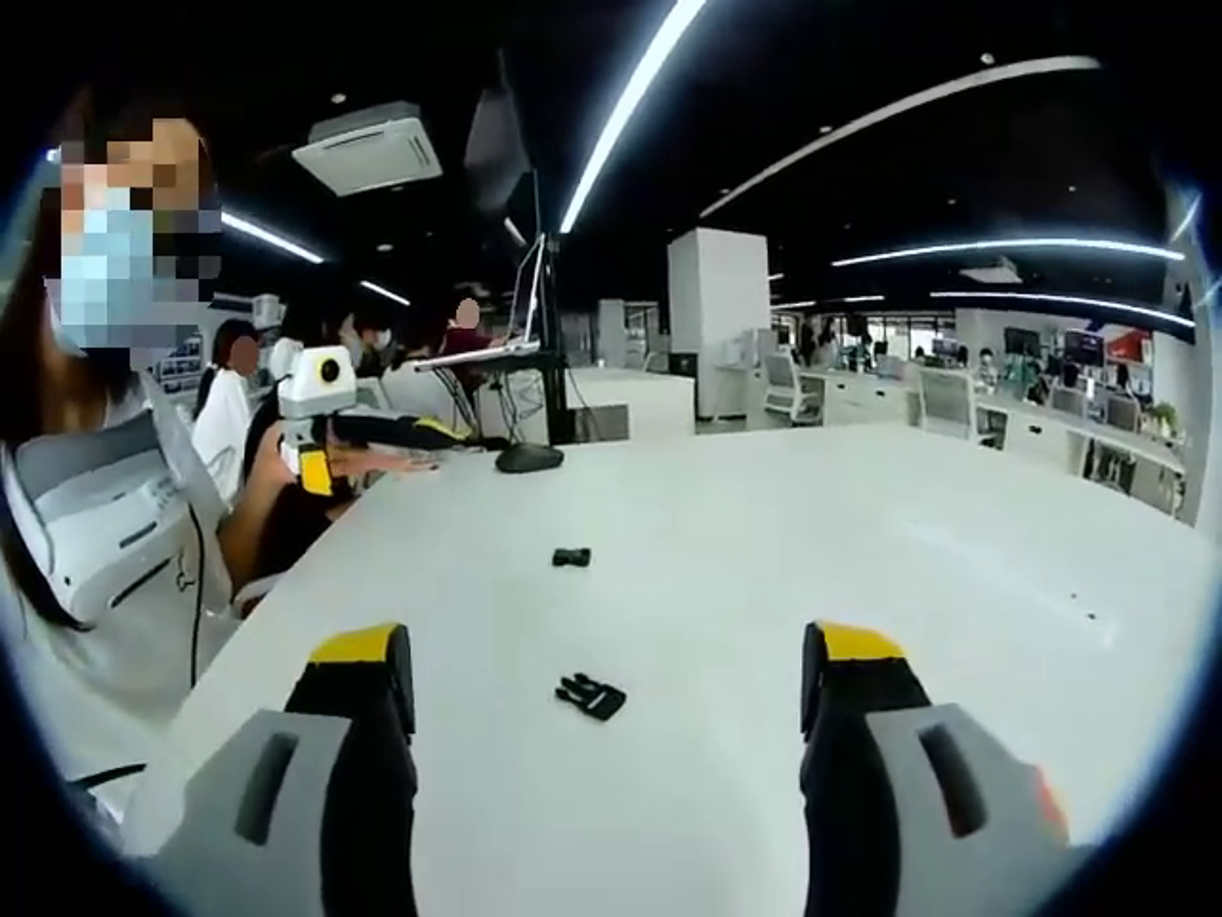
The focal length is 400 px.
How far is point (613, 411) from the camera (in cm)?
224.6
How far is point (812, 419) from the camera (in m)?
3.089
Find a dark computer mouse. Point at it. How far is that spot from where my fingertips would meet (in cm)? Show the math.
Where the fingertips would meet: pixel (644, 622), depth: about 12.8 cm
Dark computer mouse: pixel (520, 459), depth: about 57.7 cm
Ahead = object depth - fingertip depth = 57.7 - 12.8 = 44.9 cm
Right of the fingertips: about -14.2 cm
Down from the fingertips: about -5.3 cm
Total distance = sqrt(ahead^2 + right^2 + down^2) = sqrt(44.9^2 + (-14.2)^2 + (-5.3)^2) = 47.4 cm
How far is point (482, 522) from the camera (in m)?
0.398
